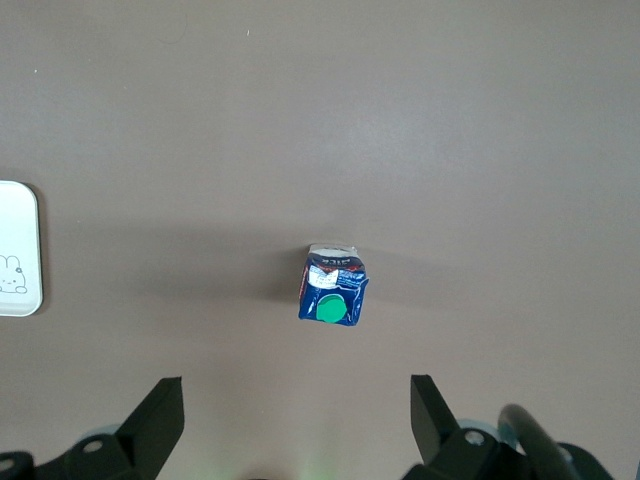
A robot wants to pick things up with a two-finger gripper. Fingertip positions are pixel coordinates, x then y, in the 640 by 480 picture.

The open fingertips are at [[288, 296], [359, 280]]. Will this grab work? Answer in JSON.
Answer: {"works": false, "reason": "finger_hits_object"}

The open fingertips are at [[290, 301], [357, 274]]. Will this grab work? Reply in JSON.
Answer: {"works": false, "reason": "finger_hits_object"}

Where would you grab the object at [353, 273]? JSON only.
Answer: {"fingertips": [[296, 284], [370, 297]]}

